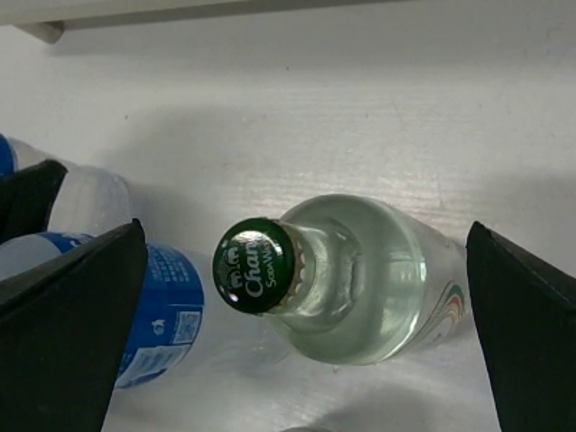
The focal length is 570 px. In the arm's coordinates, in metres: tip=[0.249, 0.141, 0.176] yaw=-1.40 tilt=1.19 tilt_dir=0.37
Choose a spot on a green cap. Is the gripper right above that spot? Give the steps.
Green cap: pixel (256, 261)
Spot straight below the gripper: (368, 256)
Offset right in the picture ~ -0.016 m
Offset up in the picture ~ -0.004 m
Picture right, in the arm's axes = (cos(yaw), sin(yaw)) = (cos(-1.40), sin(-1.40)) = (0.170, -0.985)
Picture up, in the arm's axes = (-sin(yaw), cos(yaw)) = (0.985, 0.170)
Move = offset right * picture right + offset up * picture up = -0.016 * (0.170, -0.985) + (-0.004) * (0.985, 0.170) = (-0.007, 0.015) m
Goal = tip + move = (0.249, 0.141) + (-0.007, 0.015) = (0.242, 0.156) m
Distance to move = sqrt((-0.007)**2 + 0.015**2) = 0.017 m
Lined up (within 0.02 m)? 0.017 < 0.02, so yes
